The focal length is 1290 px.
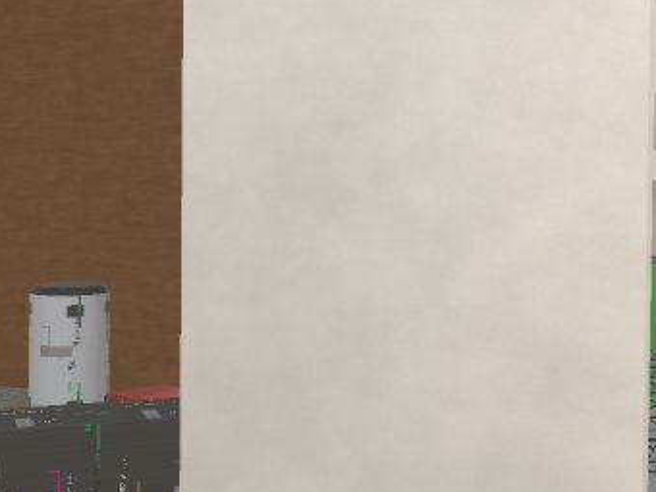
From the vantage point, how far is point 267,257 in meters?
0.545

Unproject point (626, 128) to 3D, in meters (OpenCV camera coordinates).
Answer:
(0.112, -0.044, 0.479)

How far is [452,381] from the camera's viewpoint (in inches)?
20.27

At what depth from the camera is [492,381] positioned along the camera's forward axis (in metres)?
0.508

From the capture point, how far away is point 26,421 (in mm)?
749

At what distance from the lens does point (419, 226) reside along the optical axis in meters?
0.516

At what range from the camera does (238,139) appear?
54.7cm

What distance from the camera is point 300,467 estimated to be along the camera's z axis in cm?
54.5

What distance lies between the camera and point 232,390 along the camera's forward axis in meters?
0.556

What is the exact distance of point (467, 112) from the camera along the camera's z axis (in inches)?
19.87

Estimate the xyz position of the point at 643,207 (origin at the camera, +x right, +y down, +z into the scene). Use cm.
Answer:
(11.8, -1.4, 47.9)
